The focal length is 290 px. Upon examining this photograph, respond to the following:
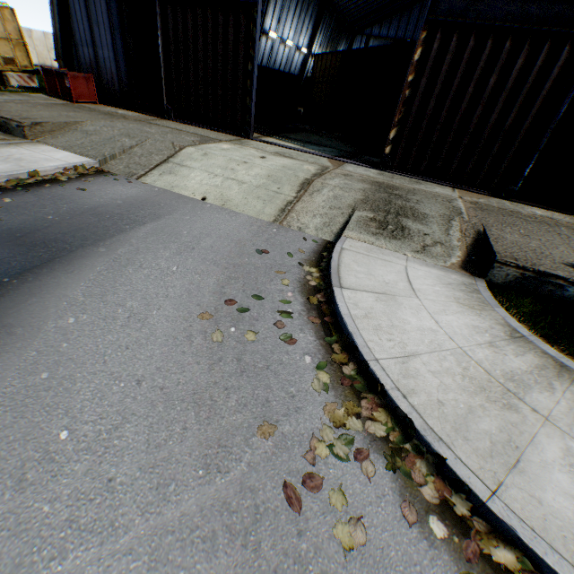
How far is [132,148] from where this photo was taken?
9.38m

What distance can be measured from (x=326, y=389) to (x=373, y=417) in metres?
0.57

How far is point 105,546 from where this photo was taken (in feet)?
6.55

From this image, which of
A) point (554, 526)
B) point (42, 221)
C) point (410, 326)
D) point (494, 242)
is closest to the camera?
point (554, 526)

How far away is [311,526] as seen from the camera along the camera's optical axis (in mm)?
2256

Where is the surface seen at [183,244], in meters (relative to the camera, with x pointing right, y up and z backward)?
(-2.02, 0.83, -5.59)

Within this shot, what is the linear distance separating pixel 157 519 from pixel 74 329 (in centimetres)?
244

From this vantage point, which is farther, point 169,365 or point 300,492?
point 169,365

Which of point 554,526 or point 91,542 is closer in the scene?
point 91,542

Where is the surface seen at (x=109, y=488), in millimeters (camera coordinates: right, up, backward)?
(-1400, -1591, -2268)

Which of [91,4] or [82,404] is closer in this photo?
[82,404]

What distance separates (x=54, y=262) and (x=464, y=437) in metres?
6.00

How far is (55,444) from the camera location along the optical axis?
2463mm

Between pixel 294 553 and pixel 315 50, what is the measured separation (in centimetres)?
4817

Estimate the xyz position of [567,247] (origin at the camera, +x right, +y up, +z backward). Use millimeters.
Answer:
(6439, 896, -6594)

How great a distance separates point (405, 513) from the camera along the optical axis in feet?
7.91

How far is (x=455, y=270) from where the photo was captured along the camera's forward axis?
593cm

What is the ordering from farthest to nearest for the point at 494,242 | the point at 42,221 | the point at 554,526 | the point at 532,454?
the point at 494,242 > the point at 42,221 > the point at 532,454 > the point at 554,526

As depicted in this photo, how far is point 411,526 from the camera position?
234cm

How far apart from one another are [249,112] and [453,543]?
45.5 ft

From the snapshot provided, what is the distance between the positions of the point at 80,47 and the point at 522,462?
21.3m

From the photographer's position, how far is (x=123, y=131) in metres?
10.2

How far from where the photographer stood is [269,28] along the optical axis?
27188 mm
